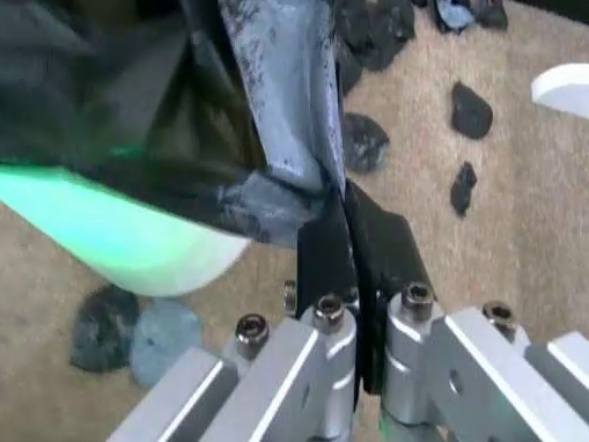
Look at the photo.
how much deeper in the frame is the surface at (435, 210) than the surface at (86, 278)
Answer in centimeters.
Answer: 8.3
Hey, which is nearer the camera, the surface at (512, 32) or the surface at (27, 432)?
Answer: surface at (27, 432)
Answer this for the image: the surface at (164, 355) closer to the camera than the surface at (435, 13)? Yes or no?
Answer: Yes
